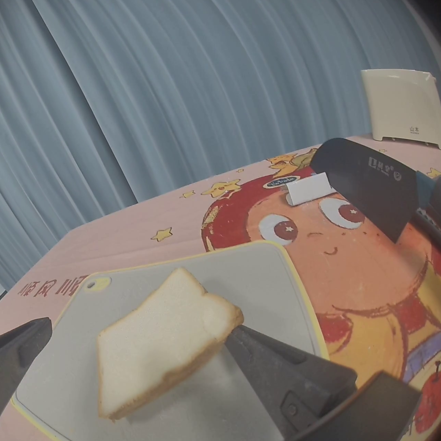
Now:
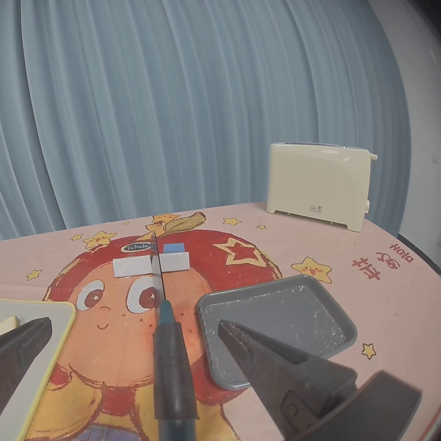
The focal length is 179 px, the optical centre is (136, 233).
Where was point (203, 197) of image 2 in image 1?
[283, 151]
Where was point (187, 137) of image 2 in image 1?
[254, 88]
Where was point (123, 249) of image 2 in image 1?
[267, 186]
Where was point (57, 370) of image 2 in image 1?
[325, 322]
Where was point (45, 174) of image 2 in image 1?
[109, 156]
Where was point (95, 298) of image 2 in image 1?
[290, 230]
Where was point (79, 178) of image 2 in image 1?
[147, 152]
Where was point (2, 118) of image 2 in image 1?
[52, 111]
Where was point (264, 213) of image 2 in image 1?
[373, 141]
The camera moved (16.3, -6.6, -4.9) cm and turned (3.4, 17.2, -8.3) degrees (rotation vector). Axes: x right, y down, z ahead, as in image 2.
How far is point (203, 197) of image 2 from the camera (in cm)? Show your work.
Same point in image 1: (283, 151)
Lens distortion: too large to triangulate
Estimated depth ≈ 91.3 cm
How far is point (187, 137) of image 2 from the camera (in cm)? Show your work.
Same point in image 1: (254, 88)
Lens distortion: too large to triangulate
Estimated depth ≈ 78.5 cm
